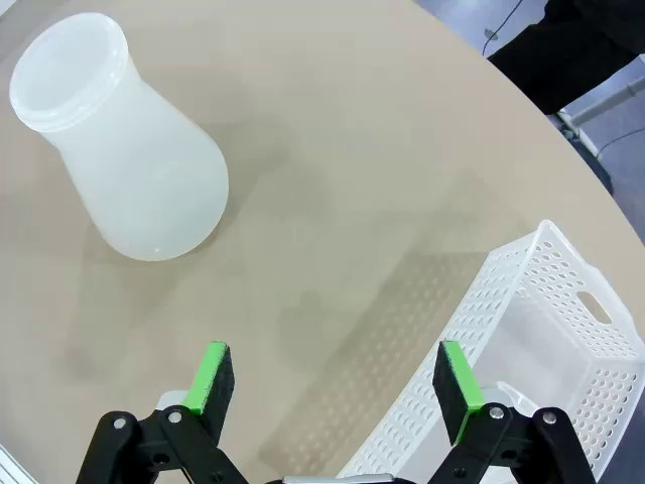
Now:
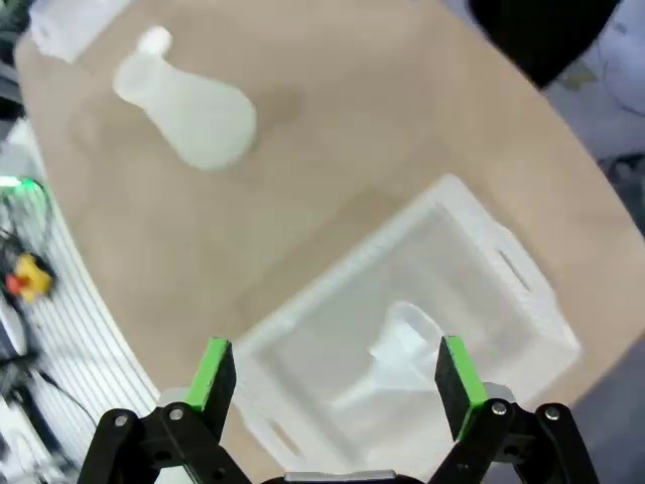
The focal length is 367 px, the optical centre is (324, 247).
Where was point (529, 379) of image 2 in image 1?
[614, 404]
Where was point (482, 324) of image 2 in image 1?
[551, 370]
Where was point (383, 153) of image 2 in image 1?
[418, 201]
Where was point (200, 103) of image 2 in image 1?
[174, 143]
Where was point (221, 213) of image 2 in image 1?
[200, 329]
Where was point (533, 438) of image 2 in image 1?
on the gripper
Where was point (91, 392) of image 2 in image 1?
out of view
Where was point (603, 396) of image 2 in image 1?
hidden
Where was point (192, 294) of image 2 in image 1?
hidden
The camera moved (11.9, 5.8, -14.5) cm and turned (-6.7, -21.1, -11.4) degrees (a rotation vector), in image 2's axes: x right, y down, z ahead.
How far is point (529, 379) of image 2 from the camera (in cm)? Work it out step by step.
Match in image 1: (614, 404)
Lens distortion: too large to triangulate
Depth ≈ 29.9 cm
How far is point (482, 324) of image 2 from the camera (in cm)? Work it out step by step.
Match in image 1: (551, 370)
Lens distortion: too large to triangulate
Depth ≈ 35.7 cm
